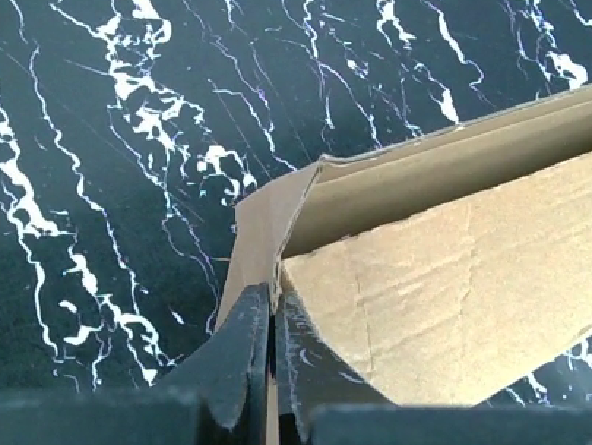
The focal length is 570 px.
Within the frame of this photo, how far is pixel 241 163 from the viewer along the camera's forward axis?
16.10 inches

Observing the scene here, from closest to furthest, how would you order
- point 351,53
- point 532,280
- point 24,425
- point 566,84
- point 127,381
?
point 24,425 < point 532,280 < point 127,381 < point 351,53 < point 566,84

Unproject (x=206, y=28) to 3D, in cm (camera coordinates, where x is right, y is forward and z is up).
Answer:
(-6.9, 43.7, 14.9)

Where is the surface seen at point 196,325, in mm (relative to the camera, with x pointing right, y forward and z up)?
(-64, 368, -67)

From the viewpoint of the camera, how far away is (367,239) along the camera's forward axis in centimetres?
17.3

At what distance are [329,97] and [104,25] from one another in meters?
0.18

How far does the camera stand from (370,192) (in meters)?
0.18

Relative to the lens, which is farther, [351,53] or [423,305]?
[351,53]

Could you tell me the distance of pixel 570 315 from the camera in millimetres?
178

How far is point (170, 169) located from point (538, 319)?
284 millimetres

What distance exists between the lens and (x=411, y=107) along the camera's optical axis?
450 mm

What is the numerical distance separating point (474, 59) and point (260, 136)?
0.20 meters

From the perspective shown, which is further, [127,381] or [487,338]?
[127,381]

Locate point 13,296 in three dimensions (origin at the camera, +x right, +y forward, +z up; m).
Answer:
(-0.177, 0.352, -0.046)

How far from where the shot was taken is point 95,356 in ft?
1.15

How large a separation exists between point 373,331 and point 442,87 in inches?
13.60

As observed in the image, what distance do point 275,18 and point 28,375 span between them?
0.31 m

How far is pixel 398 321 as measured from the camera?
0.533 feet

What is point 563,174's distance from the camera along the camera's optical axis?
20.7cm

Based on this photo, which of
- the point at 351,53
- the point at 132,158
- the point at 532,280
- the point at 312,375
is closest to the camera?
the point at 312,375

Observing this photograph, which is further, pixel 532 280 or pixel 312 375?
pixel 532 280

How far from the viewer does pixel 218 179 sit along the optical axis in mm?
401
